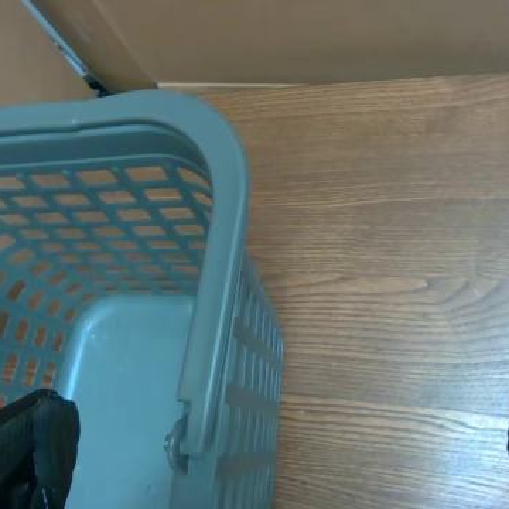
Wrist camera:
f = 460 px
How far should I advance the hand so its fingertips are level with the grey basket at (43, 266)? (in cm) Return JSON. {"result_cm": 30.0}
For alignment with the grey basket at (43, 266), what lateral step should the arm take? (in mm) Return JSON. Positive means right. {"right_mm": -224}
